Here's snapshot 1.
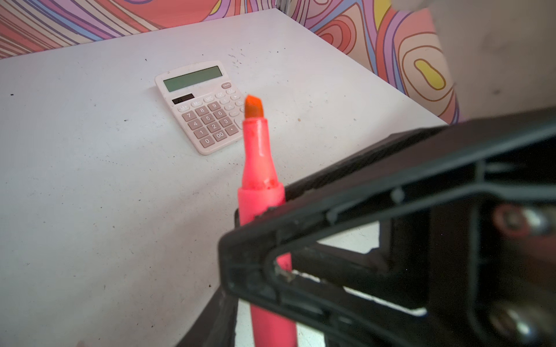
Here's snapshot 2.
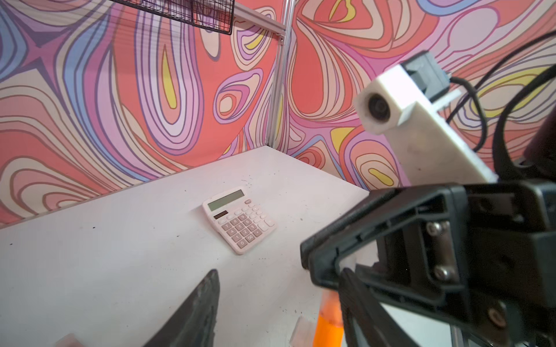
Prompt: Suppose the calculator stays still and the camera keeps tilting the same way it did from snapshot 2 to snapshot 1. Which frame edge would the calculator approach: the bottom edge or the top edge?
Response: the top edge

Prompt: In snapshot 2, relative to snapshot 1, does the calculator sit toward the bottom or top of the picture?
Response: bottom

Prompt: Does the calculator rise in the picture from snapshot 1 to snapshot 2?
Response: no

